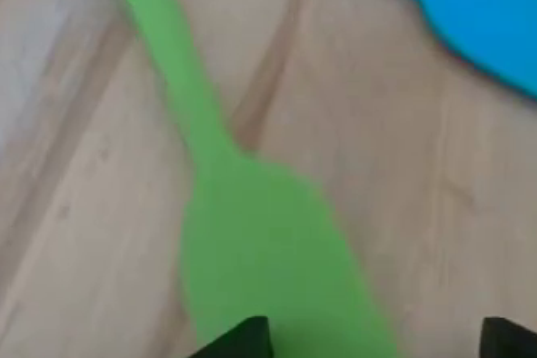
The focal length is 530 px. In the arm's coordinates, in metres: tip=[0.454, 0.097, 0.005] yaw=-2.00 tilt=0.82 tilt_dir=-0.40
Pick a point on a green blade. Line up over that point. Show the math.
Green blade: pixel (263, 263)
Where the gripper would land: (370, 345)
Gap right in the image ≈ -0.024 m
Gap up in the image ≈ 0.019 m
Image right, in the arm's axes = (cos(yaw), sin(yaw)) = (cos(-2.00), sin(-2.00)) = (-0.416, -0.909)
Image up, in the arm's axes = (-sin(yaw), cos(yaw)) = (0.909, -0.416)
Move = gap right · image right + gap up · image up = -0.024 · (-0.416, -0.909) + 0.019 · (0.909, -0.416) = (0.027, 0.014) m
Target = tip + move = (0.454, 0.097) + (0.027, 0.014) = (0.481, 0.111) m
Length of the move = √(0.027² + 0.014²) = 0.030 m
Lined up to begin with (within 0.02 m)? 0.030 ≥ 0.02, so no
